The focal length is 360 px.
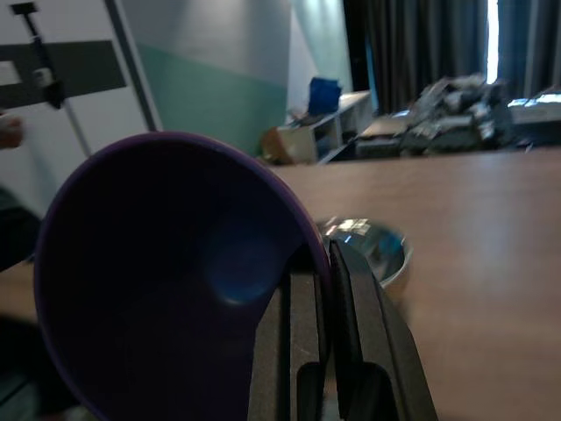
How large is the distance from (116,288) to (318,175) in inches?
30.63

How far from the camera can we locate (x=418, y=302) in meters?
0.383

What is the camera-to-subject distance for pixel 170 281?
14.3cm

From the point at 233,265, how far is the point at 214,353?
0.034 meters

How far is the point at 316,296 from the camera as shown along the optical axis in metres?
0.077

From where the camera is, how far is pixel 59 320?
107 millimetres

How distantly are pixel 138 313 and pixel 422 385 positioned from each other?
10.4cm

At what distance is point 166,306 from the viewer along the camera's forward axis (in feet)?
0.457

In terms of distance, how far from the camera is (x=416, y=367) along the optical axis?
2.62 inches

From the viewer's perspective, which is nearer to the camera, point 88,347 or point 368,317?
point 368,317

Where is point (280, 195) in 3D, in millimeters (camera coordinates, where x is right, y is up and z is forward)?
(-1, 3, 89)

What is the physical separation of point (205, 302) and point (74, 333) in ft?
0.159

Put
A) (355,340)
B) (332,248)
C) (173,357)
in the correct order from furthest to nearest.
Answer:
(173,357) > (332,248) > (355,340)

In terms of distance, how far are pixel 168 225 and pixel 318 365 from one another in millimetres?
88

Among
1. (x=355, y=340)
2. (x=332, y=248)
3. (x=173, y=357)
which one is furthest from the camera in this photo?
(x=173, y=357)

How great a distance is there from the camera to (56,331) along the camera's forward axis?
0.105m

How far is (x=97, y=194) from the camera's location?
0.103 m

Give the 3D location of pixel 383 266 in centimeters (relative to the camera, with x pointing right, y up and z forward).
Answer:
(10.7, -6.3, 37.6)

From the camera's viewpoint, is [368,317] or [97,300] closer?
[368,317]

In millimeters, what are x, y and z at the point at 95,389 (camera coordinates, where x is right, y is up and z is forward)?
(-55, -54, 104)

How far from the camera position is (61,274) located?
0.108 metres

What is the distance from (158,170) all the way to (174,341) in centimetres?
6.7

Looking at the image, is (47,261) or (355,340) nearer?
(355,340)
